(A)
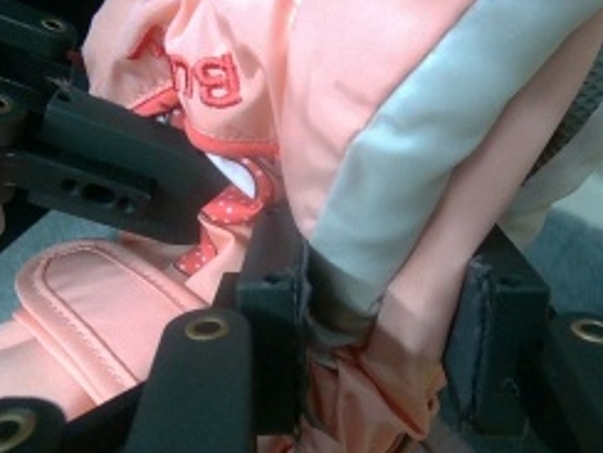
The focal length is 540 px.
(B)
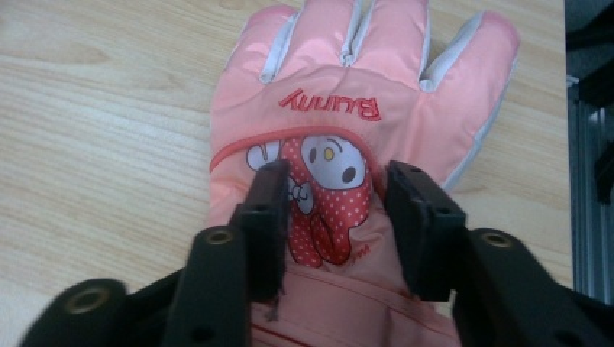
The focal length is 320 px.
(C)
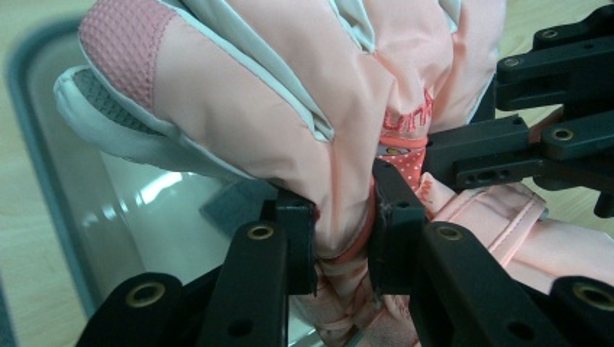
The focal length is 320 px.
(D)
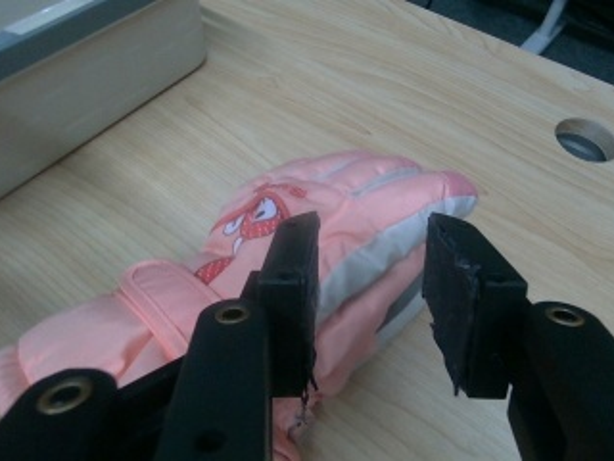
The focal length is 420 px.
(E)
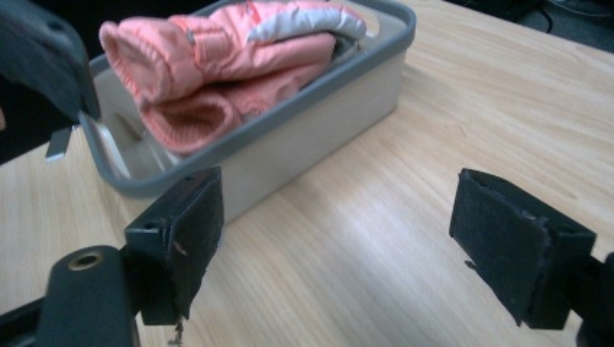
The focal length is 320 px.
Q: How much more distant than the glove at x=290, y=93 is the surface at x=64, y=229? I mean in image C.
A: Roughly 140 mm.
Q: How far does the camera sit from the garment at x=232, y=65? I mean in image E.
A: Roughly 216 mm.
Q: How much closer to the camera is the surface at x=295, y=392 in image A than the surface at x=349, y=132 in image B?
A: 22 mm.
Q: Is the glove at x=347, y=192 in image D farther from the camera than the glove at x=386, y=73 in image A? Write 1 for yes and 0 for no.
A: 1
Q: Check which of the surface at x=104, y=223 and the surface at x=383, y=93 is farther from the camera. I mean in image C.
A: The surface at x=104, y=223.
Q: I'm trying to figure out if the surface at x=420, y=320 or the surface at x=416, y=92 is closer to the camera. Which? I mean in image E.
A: The surface at x=420, y=320.
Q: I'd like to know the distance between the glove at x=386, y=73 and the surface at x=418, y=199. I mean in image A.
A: Roughly 18 mm.
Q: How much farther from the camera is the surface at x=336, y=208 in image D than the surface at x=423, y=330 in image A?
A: 92 mm.
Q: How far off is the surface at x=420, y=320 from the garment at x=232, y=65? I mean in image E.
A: Roughly 208 mm.
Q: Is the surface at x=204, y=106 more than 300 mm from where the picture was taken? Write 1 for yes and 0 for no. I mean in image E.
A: 0
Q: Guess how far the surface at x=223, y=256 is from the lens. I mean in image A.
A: Roughly 93 mm.
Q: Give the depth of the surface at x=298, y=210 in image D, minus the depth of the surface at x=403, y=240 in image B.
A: 86 mm.
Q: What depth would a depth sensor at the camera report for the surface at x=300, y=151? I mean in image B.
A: Roughly 98 mm.
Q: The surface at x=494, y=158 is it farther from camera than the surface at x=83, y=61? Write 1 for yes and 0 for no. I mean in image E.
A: 1
